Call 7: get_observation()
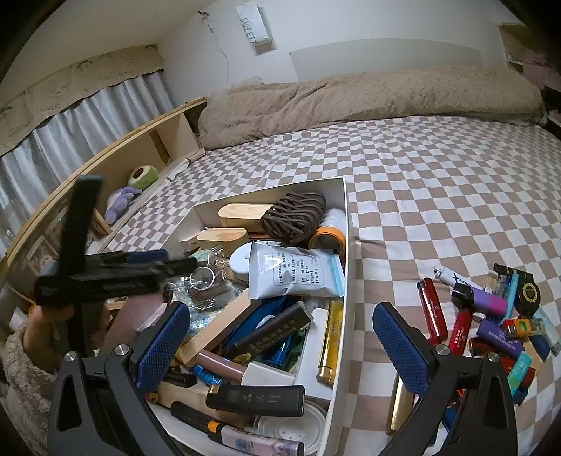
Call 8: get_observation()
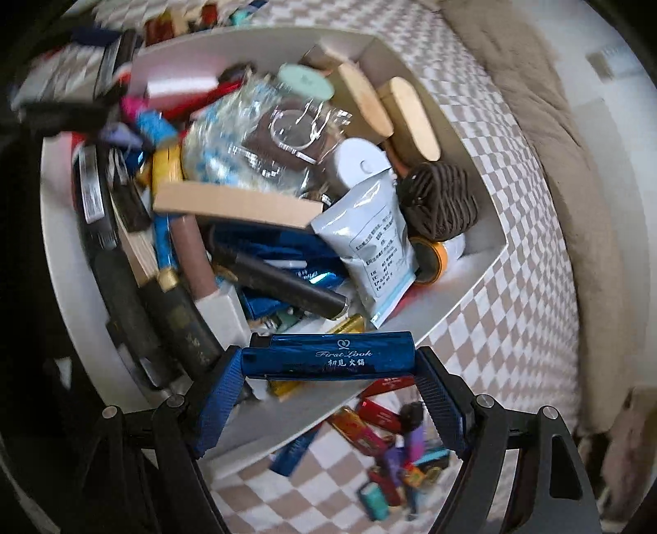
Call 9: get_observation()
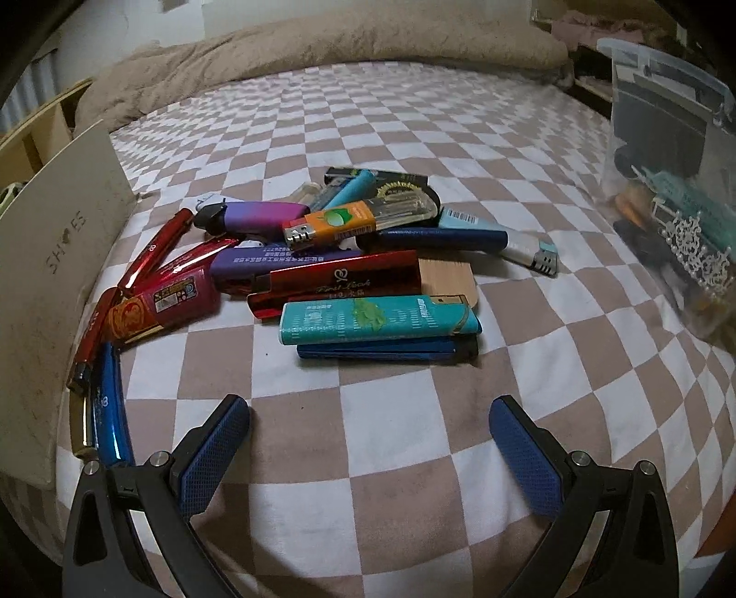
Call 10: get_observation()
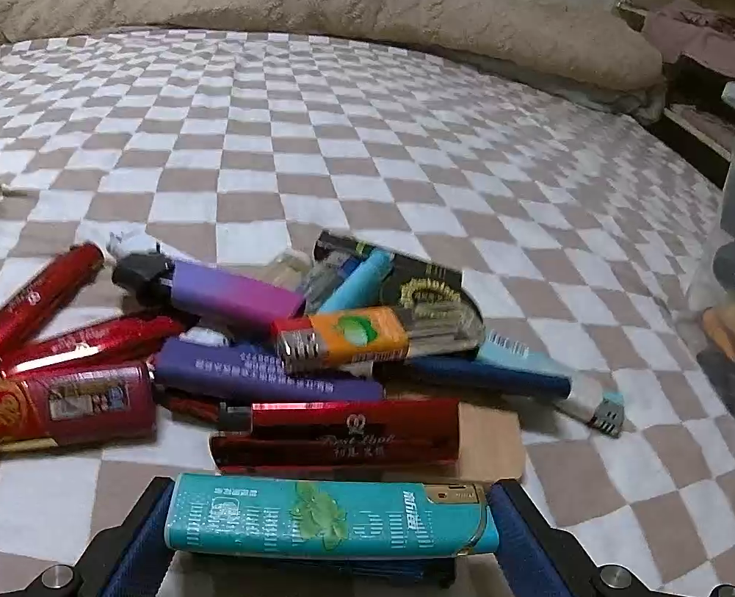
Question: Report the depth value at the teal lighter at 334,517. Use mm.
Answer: 96 millimeters

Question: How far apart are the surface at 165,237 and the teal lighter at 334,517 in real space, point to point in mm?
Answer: 182 millimeters

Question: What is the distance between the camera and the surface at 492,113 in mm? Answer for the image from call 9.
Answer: 338 millimeters

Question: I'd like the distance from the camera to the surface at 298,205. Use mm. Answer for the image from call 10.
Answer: 275 millimeters

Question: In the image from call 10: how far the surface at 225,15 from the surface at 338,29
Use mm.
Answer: 223 millimeters

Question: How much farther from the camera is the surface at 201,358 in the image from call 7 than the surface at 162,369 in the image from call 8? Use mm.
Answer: 59 millimeters

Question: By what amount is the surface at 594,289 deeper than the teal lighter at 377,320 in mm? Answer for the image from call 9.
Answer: 28 millimeters

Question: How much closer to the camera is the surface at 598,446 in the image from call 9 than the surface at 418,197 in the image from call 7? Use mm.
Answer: 267 millimeters

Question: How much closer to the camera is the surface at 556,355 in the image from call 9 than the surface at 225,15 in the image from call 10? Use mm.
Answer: 628 millimeters

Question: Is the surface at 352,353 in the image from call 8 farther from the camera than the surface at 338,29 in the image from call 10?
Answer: no

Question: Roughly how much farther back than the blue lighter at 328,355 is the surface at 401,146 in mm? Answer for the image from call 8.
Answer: 86 millimeters

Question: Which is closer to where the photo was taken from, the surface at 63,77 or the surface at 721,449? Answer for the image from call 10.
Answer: the surface at 721,449

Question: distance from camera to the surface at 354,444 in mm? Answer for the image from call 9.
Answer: 99 millimeters

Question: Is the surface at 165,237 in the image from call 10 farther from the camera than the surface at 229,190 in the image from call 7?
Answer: no

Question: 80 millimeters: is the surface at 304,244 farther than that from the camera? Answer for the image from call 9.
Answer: yes

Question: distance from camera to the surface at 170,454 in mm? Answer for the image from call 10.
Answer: 133 millimeters

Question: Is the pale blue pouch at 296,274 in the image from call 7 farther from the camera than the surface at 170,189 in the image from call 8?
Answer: yes

